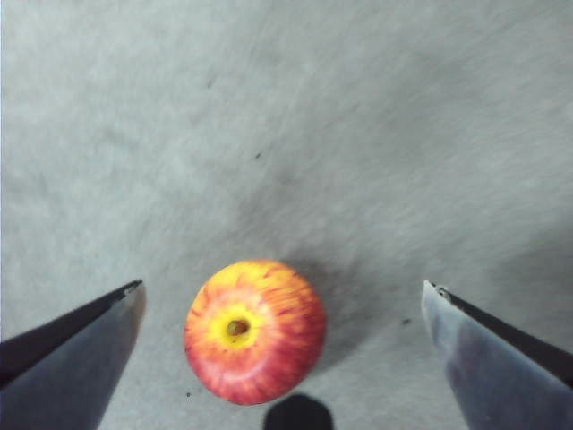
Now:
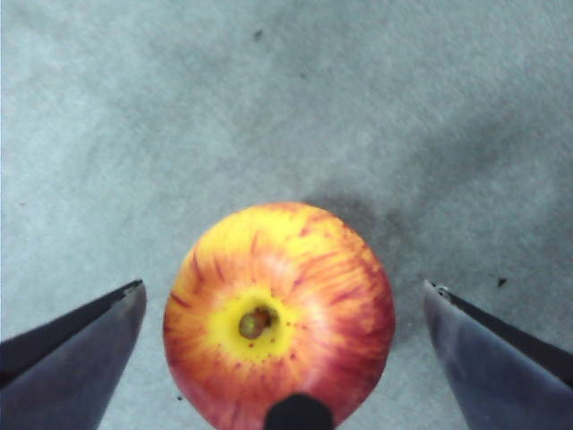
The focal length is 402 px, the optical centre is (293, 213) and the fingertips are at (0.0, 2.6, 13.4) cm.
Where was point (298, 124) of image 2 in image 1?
[279, 212]
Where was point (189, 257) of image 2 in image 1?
[202, 289]
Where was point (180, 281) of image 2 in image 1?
[197, 301]
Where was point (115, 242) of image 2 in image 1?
[155, 283]
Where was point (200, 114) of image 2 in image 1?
[218, 202]
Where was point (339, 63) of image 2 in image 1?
[308, 175]
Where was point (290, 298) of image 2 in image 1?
[256, 311]
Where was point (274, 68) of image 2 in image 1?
[266, 176]
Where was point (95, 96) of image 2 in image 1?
[152, 188]
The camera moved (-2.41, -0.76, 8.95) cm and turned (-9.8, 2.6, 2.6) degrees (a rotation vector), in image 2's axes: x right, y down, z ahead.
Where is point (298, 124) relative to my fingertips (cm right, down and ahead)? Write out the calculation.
Same point in image 1: (279, 212)
Lens distortion: small
With the camera's turn undone = (279, 212) rotated by (9.8, -2.6, -2.6) degrees = (259, 144)
Parallax in x = 259 - 298 = -39 px
Pixels from centre = 259 - 293 = -34 px
Depth = (focal length * move right - pixels from centre * move ahead) / parallax = (402 * (-2.41) - (-34) * 8.95) / (-39) = (-968.82 - (-304.3)) / (-39) = -664.52 / (-39) = 17.0 cm
Right of the camera = (x - centre x) * depth / focal length = (298 - 293) * 17.0 / 402 = 0.2 cm
Down from the camera = (y - centre y) * depth / focal length = (124 - 213) * 17.0 / 402 = -3.8 cm
Offset = (right, down, depth) - fingertips = (0.2, -3.8, 17.0) - (0.0, 2.6, 13.4) = (0.2, -6.4, 3.6) cm
Between the fingers? no
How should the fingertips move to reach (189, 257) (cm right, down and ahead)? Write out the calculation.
Same point in image 1: (202, 289)
Lens distortion: small
With the camera's turn undone = (202, 289) rotated by (9.8, -2.6, -2.6) degrees = (186, 224)
Parallax in y = 224 - 257 = -33 px
Pixels from centre = 224 - 213 = 11 px
Depth = (focal length * move down - pixels from centre * move ahead) / parallax = (402 * (-0.76) - 11 * 8.95) / (-33) = (-305.52 - 98.45) / (-33) = -403.97 / (-33) = 12.2 cm
Right of the camera = (x - centre x) * depth / focal length = (189 - 293) * 12.2 / 402 = -3.2 cm
Down from the camera = (y - centre y) * depth / focal length = (257 - 213) * 12.2 / 402 = 1.3 cm
Offset = (right, down, depth) - fingertips = (-3.2, 1.3, 12.2) - (0.0, 2.6, 13.4) = (-3.2, -1.3, -1.2) cm
Between the fingers? maybe
